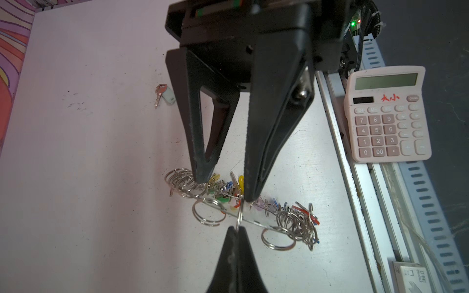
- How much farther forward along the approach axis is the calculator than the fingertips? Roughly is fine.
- Looks like 217 millimetres.
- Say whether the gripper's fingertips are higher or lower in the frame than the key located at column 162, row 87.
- In the frame, the gripper's fingertips appear lower than the key located at column 162, row 87.
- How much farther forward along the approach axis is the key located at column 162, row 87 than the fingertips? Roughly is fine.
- Looks like 316 millimetres.
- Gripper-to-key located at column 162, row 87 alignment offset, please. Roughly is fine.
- Needs 163 millimetres left and 29 millimetres up to point at the key located at column 162, row 87.
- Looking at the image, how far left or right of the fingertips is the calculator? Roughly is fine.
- 253 millimetres right, more or less.
